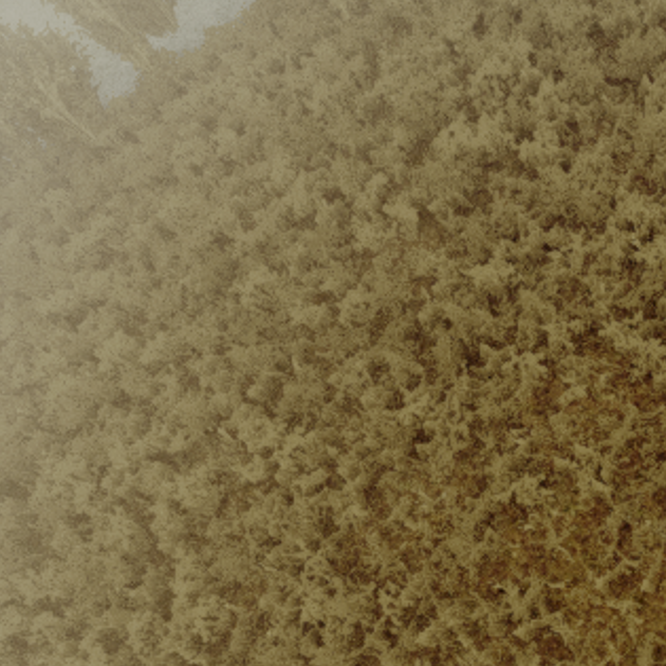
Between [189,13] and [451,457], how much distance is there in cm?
1158

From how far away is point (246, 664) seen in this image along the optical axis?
305 inches

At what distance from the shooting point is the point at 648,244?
6.99 m

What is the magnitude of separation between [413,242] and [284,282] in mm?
1801

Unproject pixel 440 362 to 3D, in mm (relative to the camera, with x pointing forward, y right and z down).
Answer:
(7446, 1235, 336)

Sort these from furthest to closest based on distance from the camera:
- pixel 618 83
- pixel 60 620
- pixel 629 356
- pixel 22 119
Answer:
1. pixel 22 119
2. pixel 60 620
3. pixel 618 83
4. pixel 629 356

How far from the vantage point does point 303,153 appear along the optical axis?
34.1 ft

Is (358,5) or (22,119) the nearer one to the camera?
(358,5)

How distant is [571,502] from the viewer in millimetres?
6639

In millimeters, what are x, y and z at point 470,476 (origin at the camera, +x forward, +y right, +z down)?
(7290, 1542, 1589)

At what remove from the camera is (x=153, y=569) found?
28.6 feet

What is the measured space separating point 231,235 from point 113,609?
5.12 metres

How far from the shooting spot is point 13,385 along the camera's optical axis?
37.2 feet

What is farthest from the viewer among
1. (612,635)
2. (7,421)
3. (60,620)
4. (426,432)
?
(7,421)

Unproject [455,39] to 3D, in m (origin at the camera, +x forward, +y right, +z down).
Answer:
(9.98, 1.87, -4.35)

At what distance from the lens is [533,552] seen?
663 centimetres

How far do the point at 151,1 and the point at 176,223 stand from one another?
16.8 feet

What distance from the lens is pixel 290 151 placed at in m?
10.2

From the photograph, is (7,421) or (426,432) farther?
(7,421)

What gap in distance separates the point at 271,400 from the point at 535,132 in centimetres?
482

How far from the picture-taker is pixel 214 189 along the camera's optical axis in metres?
10.6

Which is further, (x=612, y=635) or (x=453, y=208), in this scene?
(x=453, y=208)

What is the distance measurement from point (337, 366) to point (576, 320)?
2.91 metres
